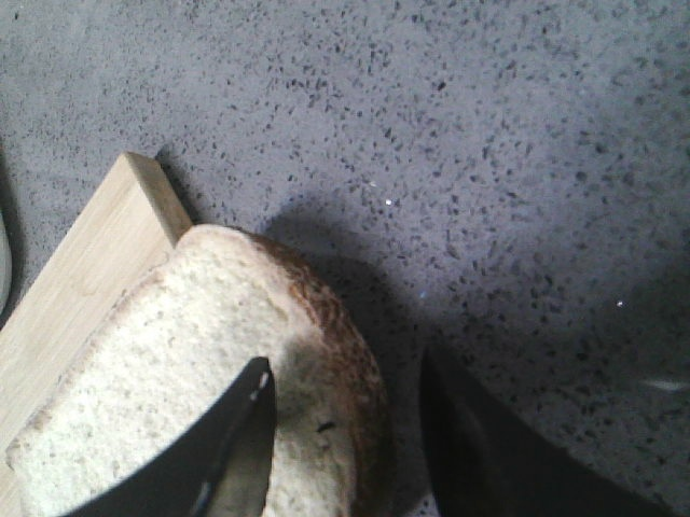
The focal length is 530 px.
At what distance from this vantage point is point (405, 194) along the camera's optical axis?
15.6 centimetres

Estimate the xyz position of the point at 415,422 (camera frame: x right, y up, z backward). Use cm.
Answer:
(2.0, -4.7, -14.1)

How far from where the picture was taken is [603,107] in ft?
0.422

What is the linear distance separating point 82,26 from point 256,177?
0.189 metres

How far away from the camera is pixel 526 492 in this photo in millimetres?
63

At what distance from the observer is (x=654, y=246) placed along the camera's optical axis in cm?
11.7

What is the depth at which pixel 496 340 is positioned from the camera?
13.3cm

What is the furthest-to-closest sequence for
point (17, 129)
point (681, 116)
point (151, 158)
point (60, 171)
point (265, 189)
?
1. point (17, 129)
2. point (60, 171)
3. point (151, 158)
4. point (265, 189)
5. point (681, 116)

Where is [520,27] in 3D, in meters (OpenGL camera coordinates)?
(0.049, 0.059, -0.145)

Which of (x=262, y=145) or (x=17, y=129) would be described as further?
(x=17, y=129)

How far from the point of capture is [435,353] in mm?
109

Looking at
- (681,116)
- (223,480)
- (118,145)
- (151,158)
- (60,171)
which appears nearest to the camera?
(223,480)

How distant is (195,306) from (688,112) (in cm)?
13.1

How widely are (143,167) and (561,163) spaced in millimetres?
160

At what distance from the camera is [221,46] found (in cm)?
22.4

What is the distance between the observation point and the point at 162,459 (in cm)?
7.6

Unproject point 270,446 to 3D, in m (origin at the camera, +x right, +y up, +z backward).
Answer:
(-0.014, -0.039, -0.103)

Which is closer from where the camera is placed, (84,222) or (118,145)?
(84,222)

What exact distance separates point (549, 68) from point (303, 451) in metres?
0.113

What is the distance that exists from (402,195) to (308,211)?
0.036 meters

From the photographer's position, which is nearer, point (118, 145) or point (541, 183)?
point (541, 183)

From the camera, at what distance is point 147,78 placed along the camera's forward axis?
0.254 m

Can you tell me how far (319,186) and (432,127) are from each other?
4.3cm
